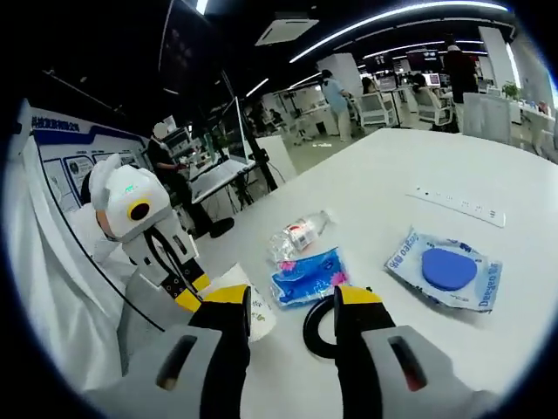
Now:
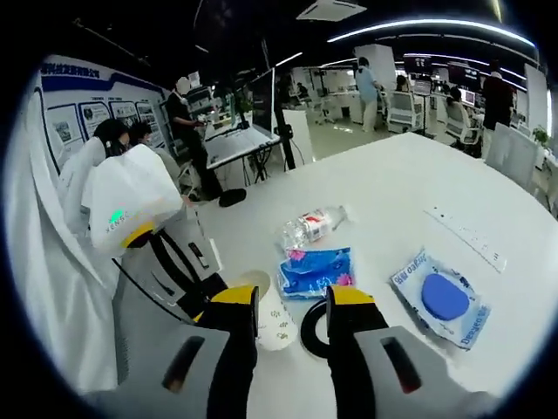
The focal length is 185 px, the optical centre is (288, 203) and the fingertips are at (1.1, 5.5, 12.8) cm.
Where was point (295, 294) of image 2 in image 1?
[292, 302]
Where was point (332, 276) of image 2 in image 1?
[325, 277]
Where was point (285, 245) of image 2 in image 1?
[275, 259]
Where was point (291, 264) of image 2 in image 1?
[283, 274]
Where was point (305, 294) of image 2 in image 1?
[302, 300]
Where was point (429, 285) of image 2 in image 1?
[428, 261]
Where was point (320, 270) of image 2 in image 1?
[311, 273]
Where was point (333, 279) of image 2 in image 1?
[327, 280]
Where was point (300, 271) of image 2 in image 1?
[292, 278]
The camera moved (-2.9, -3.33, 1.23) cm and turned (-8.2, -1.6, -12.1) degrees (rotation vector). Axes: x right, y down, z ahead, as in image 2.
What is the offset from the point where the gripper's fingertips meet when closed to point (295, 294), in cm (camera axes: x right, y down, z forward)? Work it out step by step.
Match in image 1: (292, 302)
Lens distortion: small
Without the rotation = (292, 302) rotated by (8.2, 1.6, 12.1) degrees = (280, 270)
Parallax in y = 270 - 294 = -24 px
Pixels from centre = 270 - 203 = 67 px
Depth = (focal length * move down - pixels from centre * move ahead) / parallax = (185 * (-3.33) - 67 * 1.23) / (-24) = (-616.05 - 82.41) / (-24) = -698.46 / (-24) = 29.1 cm
Right of the camera: about 1.2 cm
Down from the camera: about 15.7 cm
Offset = (right, down, depth) - fingertips = (1.2, 15.7, 29.1) - (1.1, 5.5, 12.8) = (0.1, 10.2, 16.3) cm
Is that point where the fingertips would close? no
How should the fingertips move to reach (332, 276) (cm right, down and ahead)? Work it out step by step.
Match in image 1: (325, 277)
Lens distortion: small
Without the rotation = (325, 277) rotated by (8.2, 1.6, 12.1) degrees = (316, 254)
Parallax in y = 254 - 276 = -22 px
Pixels from centre = 254 - 203 = 51 px
Depth = (focal length * move down - pixels from centre * move ahead) / parallax = (185 * (-3.33) - 51 * 1.23) / (-22) = (-616.05 - 62.73) / (-22) = -678.78 / (-22) = 30.9 cm
Right of the camera: about 8.0 cm
Down from the camera: about 13.1 cm
Offset = (right, down, depth) - fingertips = (8.0, 13.1, 30.9) - (1.1, 5.5, 12.8) = (6.9, 7.6, 18.1) cm
Is that point where the fingertips would close? no
